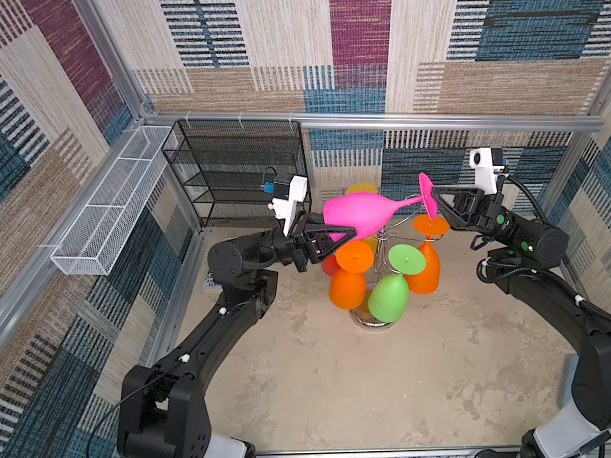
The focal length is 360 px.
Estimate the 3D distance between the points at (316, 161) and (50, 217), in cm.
65.9
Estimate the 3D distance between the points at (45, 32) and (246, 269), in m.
0.610
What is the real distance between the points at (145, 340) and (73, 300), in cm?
27.5
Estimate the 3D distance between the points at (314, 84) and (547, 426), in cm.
89.8
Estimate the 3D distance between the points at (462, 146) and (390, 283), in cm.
56.3
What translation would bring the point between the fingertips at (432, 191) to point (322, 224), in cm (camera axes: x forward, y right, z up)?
-0.8, -18.0, -5.5
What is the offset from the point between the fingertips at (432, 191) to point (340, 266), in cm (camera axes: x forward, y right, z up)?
8.9, -15.5, -12.7
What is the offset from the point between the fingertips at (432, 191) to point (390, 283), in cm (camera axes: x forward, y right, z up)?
15.9, -5.4, -16.6
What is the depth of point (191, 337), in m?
0.500
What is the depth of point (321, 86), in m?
0.918
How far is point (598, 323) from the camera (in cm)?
49.2
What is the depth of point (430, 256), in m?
0.793
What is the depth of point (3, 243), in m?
0.578
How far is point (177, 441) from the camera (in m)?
0.423
